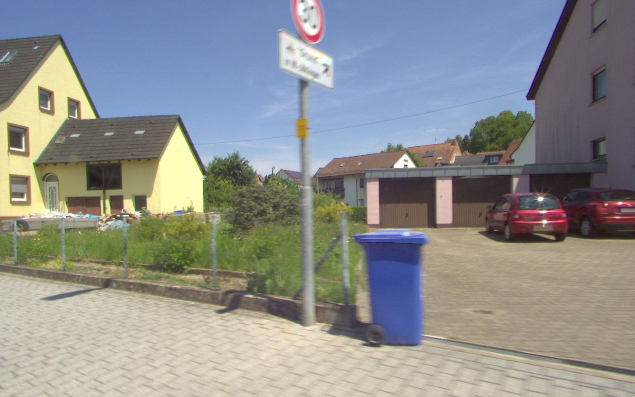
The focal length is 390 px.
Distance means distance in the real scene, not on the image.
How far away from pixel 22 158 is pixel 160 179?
801 centimetres

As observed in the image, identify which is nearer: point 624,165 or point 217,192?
point 624,165

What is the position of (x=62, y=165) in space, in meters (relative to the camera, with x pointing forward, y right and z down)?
(24.39, -15.83, -1.95)

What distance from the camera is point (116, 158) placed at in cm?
2334

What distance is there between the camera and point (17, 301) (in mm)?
5927

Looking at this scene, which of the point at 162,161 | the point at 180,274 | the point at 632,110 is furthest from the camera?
the point at 162,161

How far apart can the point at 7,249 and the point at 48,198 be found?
16110 mm

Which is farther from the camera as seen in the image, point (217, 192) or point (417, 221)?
point (217, 192)

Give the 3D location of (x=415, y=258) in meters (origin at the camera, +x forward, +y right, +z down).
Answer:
(3.63, 0.91, 0.53)

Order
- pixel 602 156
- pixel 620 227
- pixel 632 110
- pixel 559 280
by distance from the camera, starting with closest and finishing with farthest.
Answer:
pixel 559 280
pixel 620 227
pixel 632 110
pixel 602 156

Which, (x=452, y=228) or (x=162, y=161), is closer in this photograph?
(x=452, y=228)

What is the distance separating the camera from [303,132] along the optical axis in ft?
14.3

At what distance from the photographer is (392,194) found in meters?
17.5

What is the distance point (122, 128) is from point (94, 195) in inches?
178

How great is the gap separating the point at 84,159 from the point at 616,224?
85.2ft

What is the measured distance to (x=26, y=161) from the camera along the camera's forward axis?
23.4 metres

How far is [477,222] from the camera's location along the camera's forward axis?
17.0m

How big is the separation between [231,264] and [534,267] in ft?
19.4

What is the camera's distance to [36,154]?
24.1m

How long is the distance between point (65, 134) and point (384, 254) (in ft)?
92.5

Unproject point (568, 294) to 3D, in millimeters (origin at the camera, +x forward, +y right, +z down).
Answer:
(5635, 3624, 1338)

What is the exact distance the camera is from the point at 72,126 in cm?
2616

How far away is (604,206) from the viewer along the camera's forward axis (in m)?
11.8
